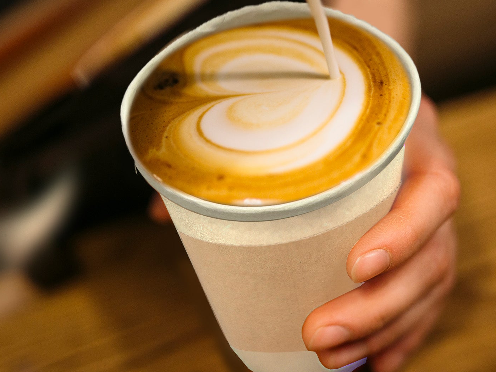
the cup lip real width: 9.0 centimetres.
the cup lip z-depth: 22.8 centimetres.
